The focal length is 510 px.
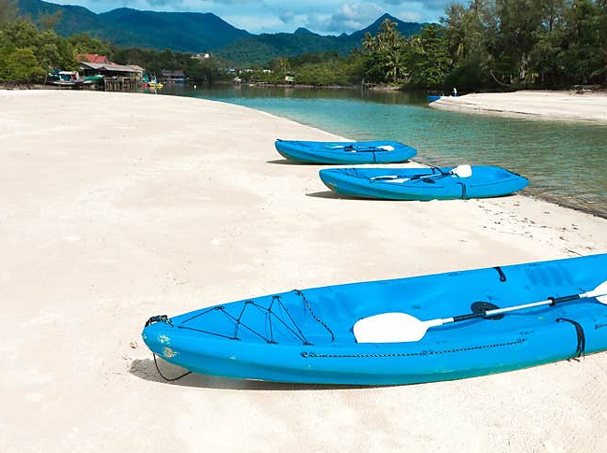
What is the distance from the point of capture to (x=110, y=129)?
19828 millimetres

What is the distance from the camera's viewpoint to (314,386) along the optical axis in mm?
4246

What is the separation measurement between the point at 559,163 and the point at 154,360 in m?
15.8

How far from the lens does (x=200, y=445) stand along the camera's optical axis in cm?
362

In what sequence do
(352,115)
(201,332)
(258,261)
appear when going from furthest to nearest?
(352,115), (258,261), (201,332)

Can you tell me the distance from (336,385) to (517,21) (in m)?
70.4

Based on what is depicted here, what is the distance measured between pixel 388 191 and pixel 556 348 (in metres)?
6.25

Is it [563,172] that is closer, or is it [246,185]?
[246,185]

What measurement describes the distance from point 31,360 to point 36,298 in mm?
1369

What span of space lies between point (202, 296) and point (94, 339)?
125 cm

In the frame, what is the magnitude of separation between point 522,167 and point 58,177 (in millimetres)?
13150

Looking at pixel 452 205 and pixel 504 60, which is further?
pixel 504 60

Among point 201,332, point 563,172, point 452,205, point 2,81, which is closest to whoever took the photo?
point 201,332

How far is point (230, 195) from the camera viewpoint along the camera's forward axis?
10479mm

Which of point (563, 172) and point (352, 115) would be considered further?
point (352, 115)

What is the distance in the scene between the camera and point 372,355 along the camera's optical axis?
12.9 feet

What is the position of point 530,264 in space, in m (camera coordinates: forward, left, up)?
(5.57, -2.52, -0.42)

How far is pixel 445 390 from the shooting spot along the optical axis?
13.8 ft

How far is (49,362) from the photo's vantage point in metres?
4.57

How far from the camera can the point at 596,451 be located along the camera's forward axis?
3531 millimetres

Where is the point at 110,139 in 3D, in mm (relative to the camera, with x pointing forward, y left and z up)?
(17381, 6383, 2891)

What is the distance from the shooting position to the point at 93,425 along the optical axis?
3.80 meters

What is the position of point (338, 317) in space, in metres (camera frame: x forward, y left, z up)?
(4.68, -0.32, -0.82)
